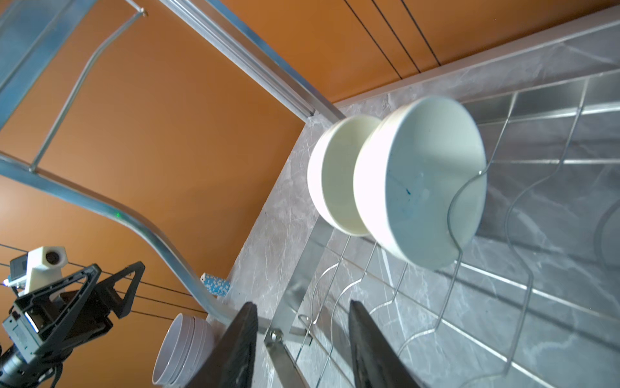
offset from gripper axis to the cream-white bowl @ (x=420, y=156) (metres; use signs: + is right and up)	0.105, 0.024
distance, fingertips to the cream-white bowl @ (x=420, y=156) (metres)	0.167
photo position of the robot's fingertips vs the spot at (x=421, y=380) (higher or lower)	higher
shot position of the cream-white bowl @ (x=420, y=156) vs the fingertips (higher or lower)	higher
